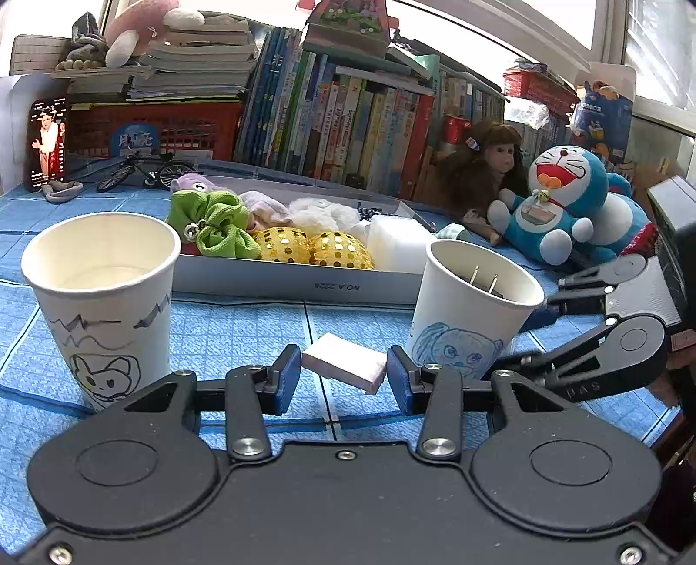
The straight-line distance between the green scrunchie at 213,222 and the grey tray at 283,285 is 7.2 cm.
The actual distance between the blue cat plush at 566,204 and the blue checked cloth at 244,330 is close to 52.6 cm.
By my estimate, the green scrunchie at 213,222 is 22.5 cm from the camera.
Of the blue cat plush at 566,204 and the doll at 483,170, the one sitting further away is the doll.
Comparing how far the grey tray at 283,285 and the blue checked cloth at 244,330 are from the camera, the farther is the grey tray.
From where the picture was taken, point 162,81 is about 40.2 cm away.
The image puts point 376,408 at a depth of 18.2 cm.
